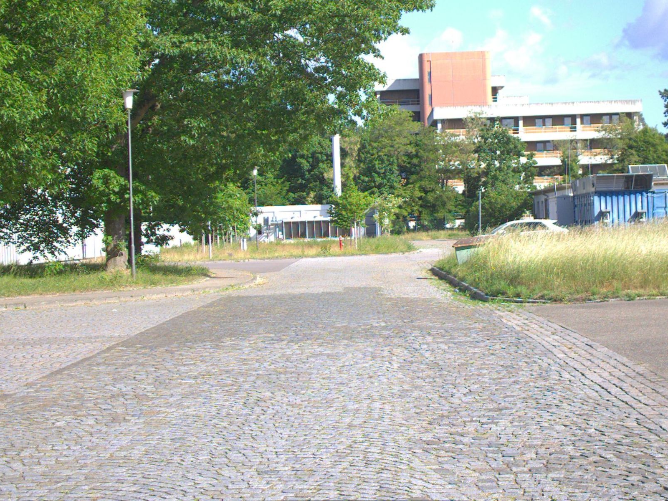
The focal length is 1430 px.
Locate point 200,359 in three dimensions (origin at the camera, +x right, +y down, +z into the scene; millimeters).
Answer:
(-1543, 1258, 16588)

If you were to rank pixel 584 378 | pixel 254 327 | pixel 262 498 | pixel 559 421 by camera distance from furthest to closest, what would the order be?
pixel 254 327
pixel 584 378
pixel 559 421
pixel 262 498

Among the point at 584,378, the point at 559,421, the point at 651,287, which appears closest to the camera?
the point at 559,421

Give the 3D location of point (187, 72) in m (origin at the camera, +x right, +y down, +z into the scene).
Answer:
(-4.55, -5.49, 44.48)

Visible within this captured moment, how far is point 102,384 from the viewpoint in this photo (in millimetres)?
14322

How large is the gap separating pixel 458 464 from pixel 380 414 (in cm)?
246

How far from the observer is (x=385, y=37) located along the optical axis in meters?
39.8

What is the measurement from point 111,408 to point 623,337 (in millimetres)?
8772

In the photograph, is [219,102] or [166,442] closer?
[166,442]

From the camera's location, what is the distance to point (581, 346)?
1810 cm

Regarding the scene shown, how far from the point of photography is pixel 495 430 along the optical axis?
1089 cm

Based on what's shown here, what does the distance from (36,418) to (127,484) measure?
10.9 feet

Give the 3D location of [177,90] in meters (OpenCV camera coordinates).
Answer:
(-4.65, -4.73, 42.65)

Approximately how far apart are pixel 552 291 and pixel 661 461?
62.6 feet

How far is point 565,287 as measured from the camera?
28.1 meters

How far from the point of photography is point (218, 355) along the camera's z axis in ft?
56.9

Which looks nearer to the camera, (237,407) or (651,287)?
(237,407)

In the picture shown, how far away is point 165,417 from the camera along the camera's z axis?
11632mm

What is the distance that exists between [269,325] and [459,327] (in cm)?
322

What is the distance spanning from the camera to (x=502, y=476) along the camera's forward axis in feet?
29.1

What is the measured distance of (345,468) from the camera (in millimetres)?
9171

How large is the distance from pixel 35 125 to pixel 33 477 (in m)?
21.7

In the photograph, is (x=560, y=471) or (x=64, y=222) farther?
(x=64, y=222)
